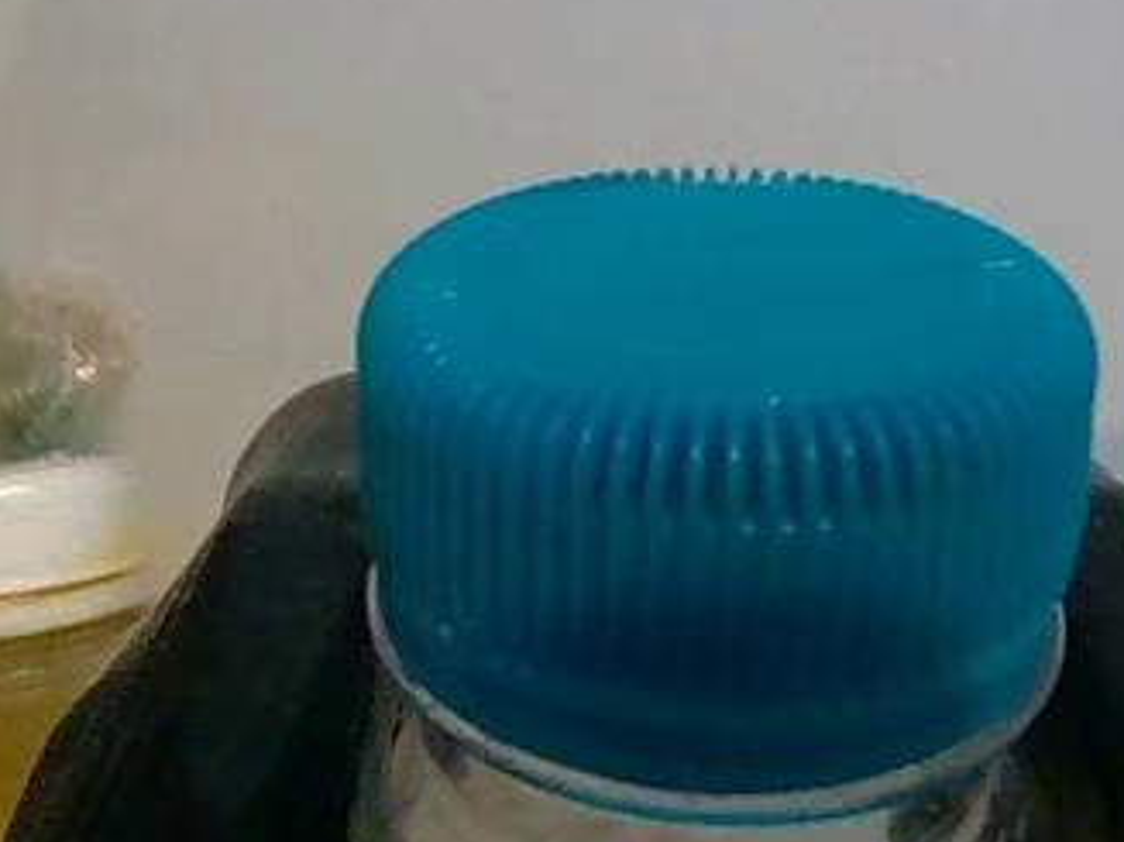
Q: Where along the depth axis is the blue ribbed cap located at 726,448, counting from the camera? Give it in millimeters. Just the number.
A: 56
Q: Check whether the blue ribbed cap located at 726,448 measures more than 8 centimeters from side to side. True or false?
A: False
